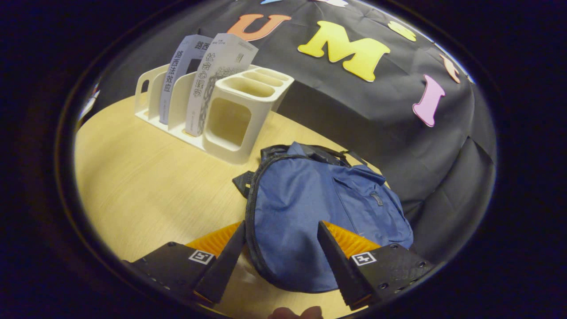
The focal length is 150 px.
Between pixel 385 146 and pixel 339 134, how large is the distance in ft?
0.84

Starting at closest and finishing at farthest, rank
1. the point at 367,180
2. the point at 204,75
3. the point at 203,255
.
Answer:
1. the point at 203,255
2. the point at 204,75
3. the point at 367,180

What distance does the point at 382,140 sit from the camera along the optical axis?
0.58 metres

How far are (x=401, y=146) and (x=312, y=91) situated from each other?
1.793 ft

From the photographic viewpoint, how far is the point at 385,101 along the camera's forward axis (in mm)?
455

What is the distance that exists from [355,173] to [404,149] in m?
0.53

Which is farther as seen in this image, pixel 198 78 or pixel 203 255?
pixel 198 78

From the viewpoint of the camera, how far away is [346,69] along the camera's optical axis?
0.43 m

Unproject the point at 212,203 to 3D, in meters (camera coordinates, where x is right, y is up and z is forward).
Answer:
(-0.115, -0.057, 0.224)

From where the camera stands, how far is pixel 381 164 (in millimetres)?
665

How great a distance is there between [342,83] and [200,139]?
607 millimetres

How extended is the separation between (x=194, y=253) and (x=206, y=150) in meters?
0.26

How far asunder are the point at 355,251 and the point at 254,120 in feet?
0.74

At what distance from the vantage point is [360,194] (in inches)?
11.58

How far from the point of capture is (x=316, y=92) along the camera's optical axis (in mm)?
545

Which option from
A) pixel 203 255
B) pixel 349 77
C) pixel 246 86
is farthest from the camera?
pixel 349 77

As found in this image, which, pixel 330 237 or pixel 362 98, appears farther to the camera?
pixel 362 98

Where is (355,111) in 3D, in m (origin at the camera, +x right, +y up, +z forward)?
(0.333, 0.315, 0.543)

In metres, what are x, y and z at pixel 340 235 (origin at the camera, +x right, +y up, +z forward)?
(0.055, -0.063, 0.114)

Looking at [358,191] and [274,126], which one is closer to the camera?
[358,191]

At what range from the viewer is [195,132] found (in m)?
0.27

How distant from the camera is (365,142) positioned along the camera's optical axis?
2.056ft

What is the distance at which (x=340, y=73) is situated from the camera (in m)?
0.45
